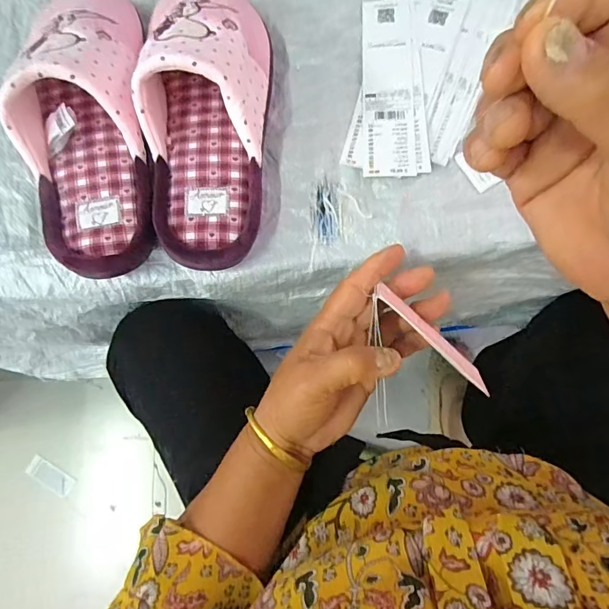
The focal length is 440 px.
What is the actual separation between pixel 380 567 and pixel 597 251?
0.19 m

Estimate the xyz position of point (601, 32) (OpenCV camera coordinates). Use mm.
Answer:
(103, -95, 155)

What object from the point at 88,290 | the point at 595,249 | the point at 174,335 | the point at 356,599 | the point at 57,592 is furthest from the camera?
the point at 57,592

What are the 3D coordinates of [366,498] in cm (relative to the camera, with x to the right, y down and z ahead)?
(4.5, 14.2, 32.3)

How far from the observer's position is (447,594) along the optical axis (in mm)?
221

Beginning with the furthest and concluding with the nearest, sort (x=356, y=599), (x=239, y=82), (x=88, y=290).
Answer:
(x=88, y=290), (x=239, y=82), (x=356, y=599)

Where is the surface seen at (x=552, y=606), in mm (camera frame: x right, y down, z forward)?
(111, 135, 203)

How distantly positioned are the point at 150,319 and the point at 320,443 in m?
0.21

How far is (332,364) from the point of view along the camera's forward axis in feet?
0.92

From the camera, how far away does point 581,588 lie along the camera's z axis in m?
0.21

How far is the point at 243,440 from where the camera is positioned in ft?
1.04

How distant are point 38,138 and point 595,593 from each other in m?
0.45

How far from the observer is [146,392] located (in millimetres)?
417

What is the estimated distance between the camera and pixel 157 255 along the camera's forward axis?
35.5 centimetres

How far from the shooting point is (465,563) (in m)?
0.24

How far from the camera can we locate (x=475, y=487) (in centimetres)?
31.5

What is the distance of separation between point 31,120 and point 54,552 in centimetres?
79.7

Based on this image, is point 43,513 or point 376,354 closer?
point 376,354

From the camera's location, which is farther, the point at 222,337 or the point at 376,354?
the point at 222,337

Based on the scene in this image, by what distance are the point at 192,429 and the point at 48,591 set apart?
2.101 ft

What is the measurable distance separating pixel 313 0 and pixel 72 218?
1.003 ft

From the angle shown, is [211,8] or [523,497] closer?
[523,497]

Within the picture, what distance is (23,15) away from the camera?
402 millimetres
